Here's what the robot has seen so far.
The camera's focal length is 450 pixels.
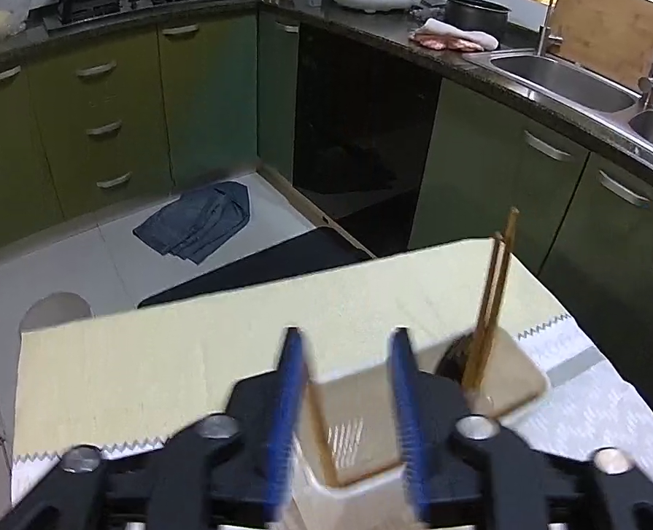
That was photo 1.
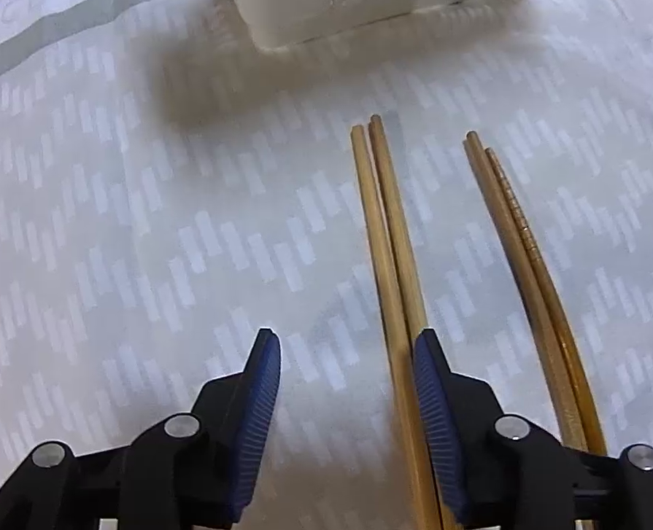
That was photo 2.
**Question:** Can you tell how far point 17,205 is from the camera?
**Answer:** Approximately 14.7 centimeters.

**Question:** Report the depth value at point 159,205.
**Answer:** Approximately 14.8 centimeters.

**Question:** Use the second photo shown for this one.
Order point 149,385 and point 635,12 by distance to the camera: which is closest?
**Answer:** Point 149,385.

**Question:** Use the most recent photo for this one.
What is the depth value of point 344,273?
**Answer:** Approximately 14.6 centimeters.

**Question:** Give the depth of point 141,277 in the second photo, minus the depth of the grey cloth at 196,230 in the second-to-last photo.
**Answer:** -153.6 centimeters.

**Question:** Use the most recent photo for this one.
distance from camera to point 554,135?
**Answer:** Approximately 15.6 centimeters.

